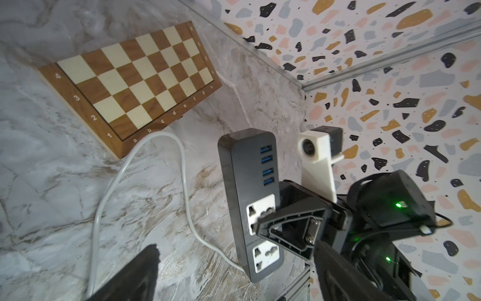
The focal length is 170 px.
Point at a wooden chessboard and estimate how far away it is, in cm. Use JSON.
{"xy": [131, 86], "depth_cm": 24.9}
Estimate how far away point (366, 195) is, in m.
0.21
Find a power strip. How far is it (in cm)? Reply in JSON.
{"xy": [248, 151], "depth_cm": 15.1}
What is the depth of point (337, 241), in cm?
18.2
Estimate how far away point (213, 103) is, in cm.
39.0
